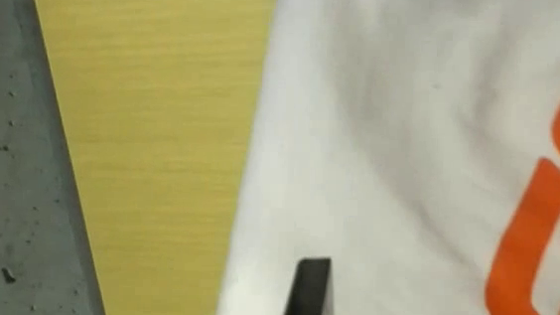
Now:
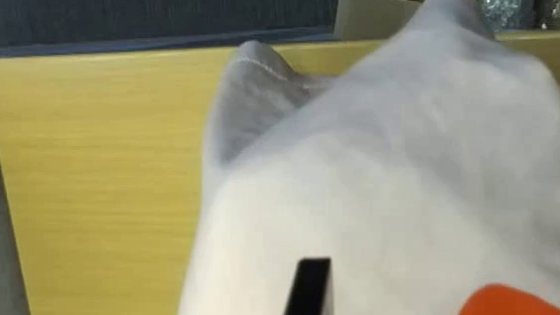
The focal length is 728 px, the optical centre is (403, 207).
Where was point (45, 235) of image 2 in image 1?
[85, 76]
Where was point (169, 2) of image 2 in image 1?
out of view
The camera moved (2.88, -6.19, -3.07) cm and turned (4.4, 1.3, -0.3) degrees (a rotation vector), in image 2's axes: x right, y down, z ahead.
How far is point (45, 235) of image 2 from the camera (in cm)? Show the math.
Same point in image 1: (85, 76)
Lens distortion: small
Corrected for the turn = (85, 76) rotated by (-4.4, -1.3, 0.3) degrees = (69, 130)
Shift in y = 130 - 235 = -105 px
Pixels from centre = 130 - 207 = -77 px
Depth = (focal length * move down - pixels from centre * move ahead) / shift = (728 * (-6.19) - (-77) * (-3.07)) / (-105) = (-4506.32 - 236.39) / (-105) = -4742.71 / (-105) = 45.2 cm
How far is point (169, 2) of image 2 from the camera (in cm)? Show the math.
Same point in image 1: out of view, so can't triangulate
Depth by eye: about 122.1 cm
